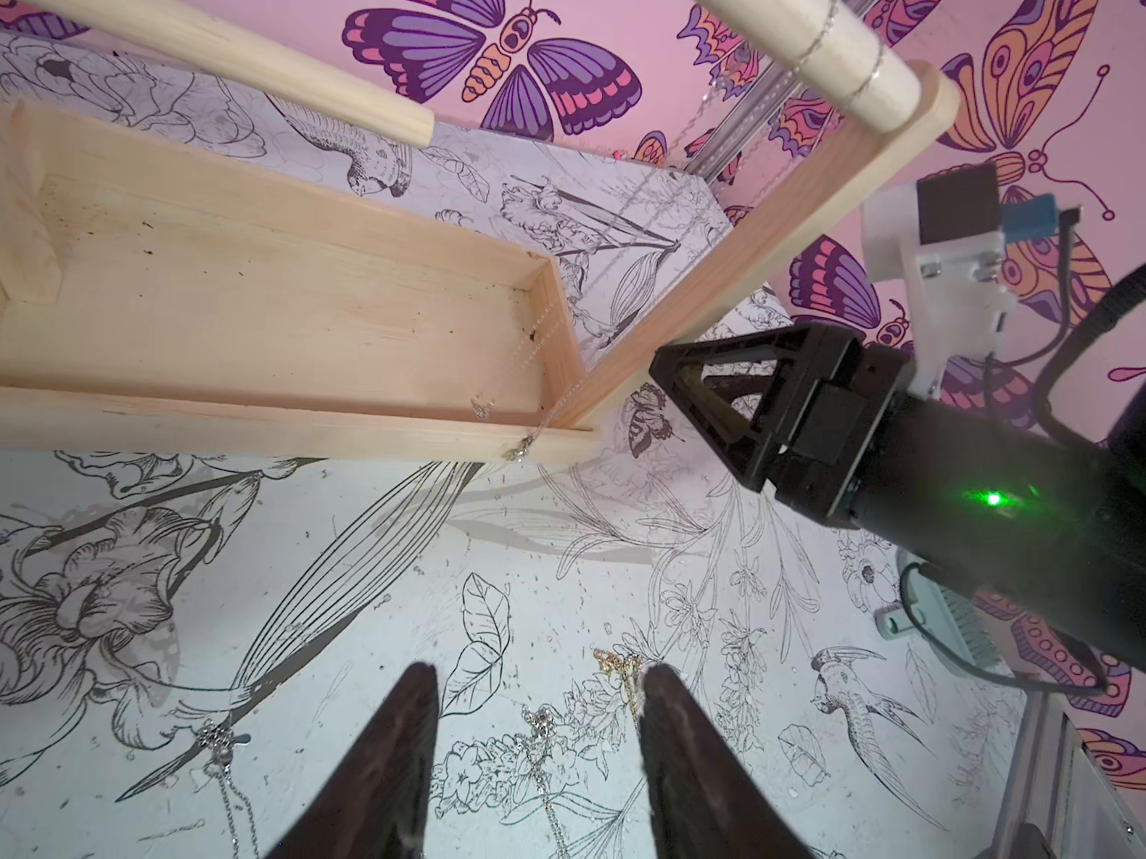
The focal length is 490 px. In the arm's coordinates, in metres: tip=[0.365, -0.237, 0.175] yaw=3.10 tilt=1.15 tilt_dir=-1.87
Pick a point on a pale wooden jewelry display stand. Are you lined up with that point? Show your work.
Pale wooden jewelry display stand: at (172, 299)
Going straight down, the gripper lands at: (356, 738)
Offset right in the picture: about -0.131 m
Offset up in the picture: about 0.177 m
Picture right, in the arm's axes = (cos(yaw), sin(yaw)) = (cos(3.10), sin(3.10)) = (-0.999, 0.042)
Picture up, in the arm's axes = (-sin(yaw), cos(yaw)) = (-0.042, -0.999)
Move = offset right * picture right + offset up * picture up = -0.131 * (-0.999, 0.042) + 0.177 * (-0.042, -0.999) = (0.123, -0.182) m
Goal = tip + move = (0.365, -0.237) + (0.123, -0.182) = (0.488, -0.419) m
Distance to move = sqrt(0.123^2 + (-0.182)^2) = 0.220 m
Lined up (within 0.02 m)? 0.220 >= 0.02, so no
